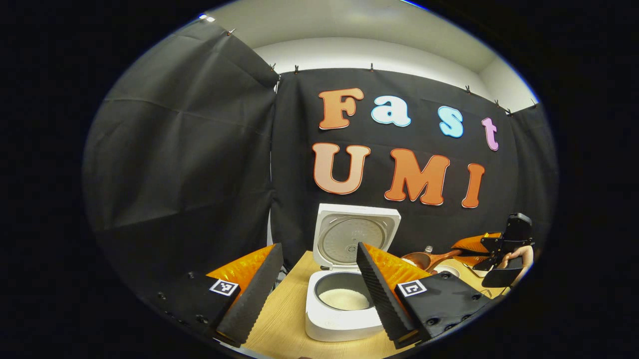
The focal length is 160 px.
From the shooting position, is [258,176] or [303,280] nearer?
[303,280]

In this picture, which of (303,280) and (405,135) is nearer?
(303,280)

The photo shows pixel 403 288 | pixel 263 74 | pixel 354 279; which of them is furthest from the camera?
pixel 263 74

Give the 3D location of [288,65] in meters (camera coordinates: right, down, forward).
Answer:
(-0.244, -1.064, 0.954)

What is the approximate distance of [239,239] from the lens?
27.78 inches

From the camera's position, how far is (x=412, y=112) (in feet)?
2.480

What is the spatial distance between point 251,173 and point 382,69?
1.187m

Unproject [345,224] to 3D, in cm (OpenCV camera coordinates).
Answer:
(7.1, 12.7, 39.6)

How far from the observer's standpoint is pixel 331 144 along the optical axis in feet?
2.954

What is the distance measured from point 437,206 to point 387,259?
35.15 inches

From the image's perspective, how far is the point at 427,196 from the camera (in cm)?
74.6

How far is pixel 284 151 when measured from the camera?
97.8 centimetres

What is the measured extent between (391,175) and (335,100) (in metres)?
0.620

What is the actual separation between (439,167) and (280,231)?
3.595ft

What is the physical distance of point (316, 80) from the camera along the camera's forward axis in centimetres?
90.6

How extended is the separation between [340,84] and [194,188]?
1057mm

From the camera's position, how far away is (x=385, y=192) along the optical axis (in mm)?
817

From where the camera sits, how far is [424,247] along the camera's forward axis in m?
0.744

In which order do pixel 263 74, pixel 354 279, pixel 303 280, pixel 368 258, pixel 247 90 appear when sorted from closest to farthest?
pixel 368 258
pixel 354 279
pixel 303 280
pixel 247 90
pixel 263 74

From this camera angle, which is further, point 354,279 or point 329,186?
point 329,186

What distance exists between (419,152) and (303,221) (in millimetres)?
863

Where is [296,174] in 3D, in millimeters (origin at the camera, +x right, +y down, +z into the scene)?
(-135, -47, 984)

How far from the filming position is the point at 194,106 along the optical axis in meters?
0.401
